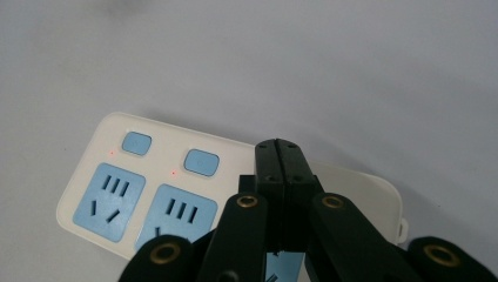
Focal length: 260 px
> If you covered the right half of this photo with your hand, would most of the power strip still be visible?
yes
> If you had to point to where the power strip is, would you point left or right of centre?
left
